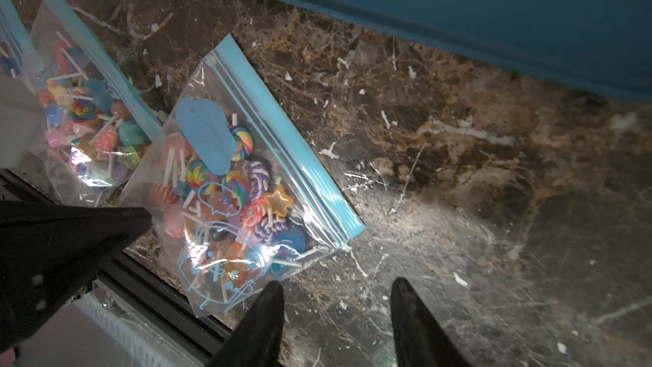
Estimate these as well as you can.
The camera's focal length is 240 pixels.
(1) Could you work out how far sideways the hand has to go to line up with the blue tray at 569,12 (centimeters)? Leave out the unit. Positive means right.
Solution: 9.7
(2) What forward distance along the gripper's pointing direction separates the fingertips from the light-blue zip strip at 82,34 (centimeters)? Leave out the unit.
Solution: 15.6
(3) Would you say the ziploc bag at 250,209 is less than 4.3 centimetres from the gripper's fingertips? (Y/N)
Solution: N
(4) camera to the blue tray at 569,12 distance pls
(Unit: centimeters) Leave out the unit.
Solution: 10.2
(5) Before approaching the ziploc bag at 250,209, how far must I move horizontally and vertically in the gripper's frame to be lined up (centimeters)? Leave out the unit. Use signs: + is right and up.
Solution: -6.3, -2.3
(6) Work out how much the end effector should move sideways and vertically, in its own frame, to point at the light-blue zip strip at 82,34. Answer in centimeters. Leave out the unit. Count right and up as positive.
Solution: -21.2, 8.1
